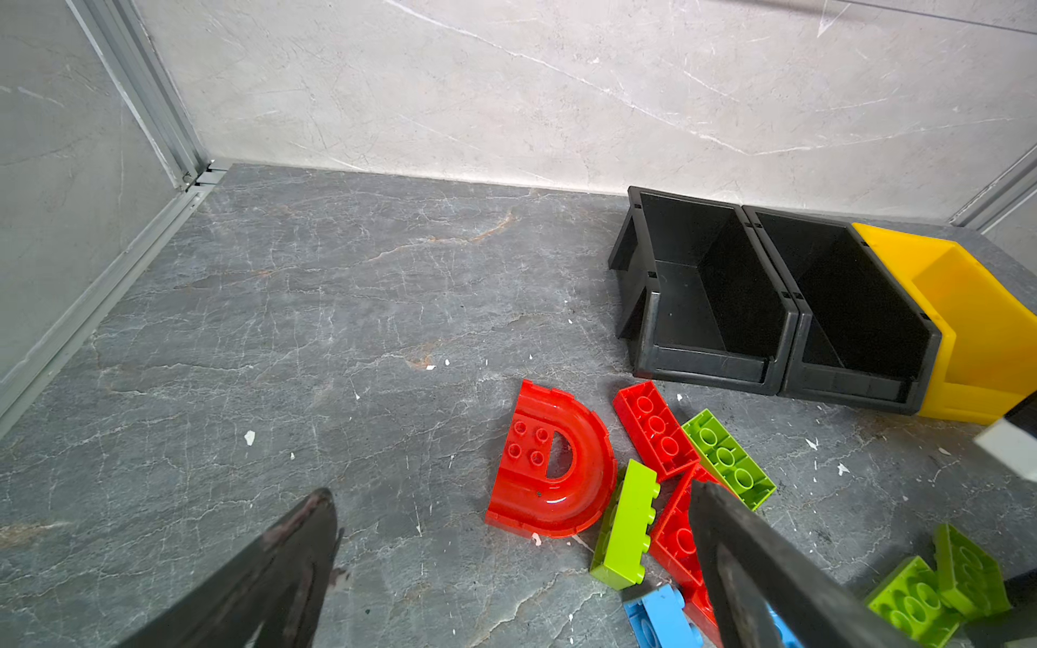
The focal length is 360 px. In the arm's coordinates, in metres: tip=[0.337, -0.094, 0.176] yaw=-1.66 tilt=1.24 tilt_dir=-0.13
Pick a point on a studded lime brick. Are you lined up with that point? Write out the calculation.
Studded lime brick: pixel (624, 541)
Spot straight below the gripper: (484, 611)
Error right in the picture ≈ 0.079 m
Error up in the picture ≈ 0.027 m
Picture right, in the arm's axes = (cos(yaw), sin(yaw)) = (cos(-1.66), sin(-1.66)) = (-0.089, -0.996)
Picture up, in the arm's axes = (-sin(yaw), cos(yaw)) = (0.996, -0.089)
Move = error right · picture right + error up · picture up = 0.079 · (-0.089, -0.996) + 0.027 · (0.996, -0.089) = (0.020, -0.081) m
Goal = tip + move = (0.337, -0.094) + (0.020, -0.081) = (0.357, -0.175) m
Distance to move = √(0.020² + (-0.081)²) = 0.083 m
Lined up (within 0.02 m)? 0.083 ≥ 0.02, so no
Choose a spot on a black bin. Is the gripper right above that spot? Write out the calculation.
Black bin: pixel (707, 320)
Spot straight below the gripper: (484, 611)
Error right in the picture ≈ 0.217 m
Error up in the picture ≈ 0.222 m
Picture right, in the arm's axes = (cos(yaw), sin(yaw)) = (cos(-1.66), sin(-1.66)) = (-0.089, -0.996)
Picture up, in the arm's axes = (-sin(yaw), cos(yaw)) = (0.996, -0.089)
Move = error right · picture right + error up · picture up = 0.217 · (-0.089, -0.996) + 0.222 · (0.996, -0.089) = (0.202, -0.236) m
Goal = tip + move = (0.337, -0.094) + (0.202, -0.236) = (0.539, -0.330) m
Distance to move = √(0.202² + (-0.236)²) = 0.311 m
Lined up (within 0.02 m)? 0.311 ≥ 0.02, so no
